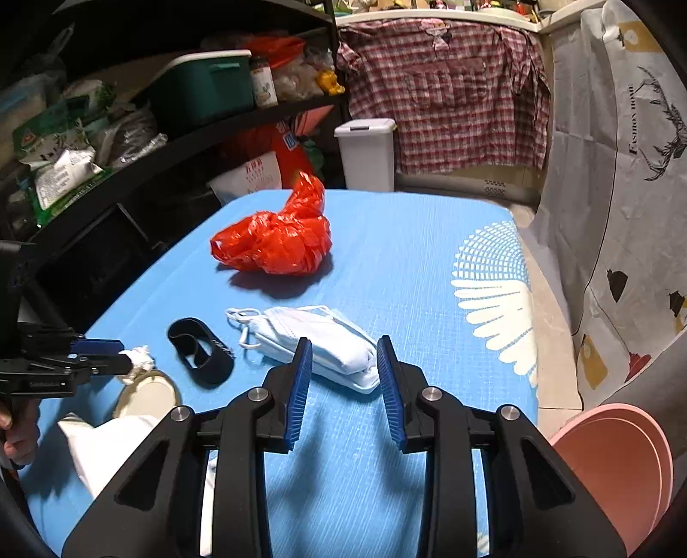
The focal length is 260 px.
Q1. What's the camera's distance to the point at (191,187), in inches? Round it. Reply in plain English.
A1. The z-distance from the camera to the point at (191,187) is 20 inches.

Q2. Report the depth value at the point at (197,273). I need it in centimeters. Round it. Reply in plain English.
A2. The camera sees the point at (197,273) at a depth of 28 centimeters.

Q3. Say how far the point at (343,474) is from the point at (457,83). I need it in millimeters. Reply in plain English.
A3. The distance separating the point at (343,474) and the point at (457,83) is roughly 1099 millimeters.

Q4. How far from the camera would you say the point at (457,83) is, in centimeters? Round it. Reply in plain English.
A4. The point at (457,83) appears at a camera distance of 70 centimeters.

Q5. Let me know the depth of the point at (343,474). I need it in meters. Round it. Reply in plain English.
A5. The range from the camera to the point at (343,474) is 0.12 meters.

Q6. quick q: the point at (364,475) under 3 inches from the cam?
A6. Nope.

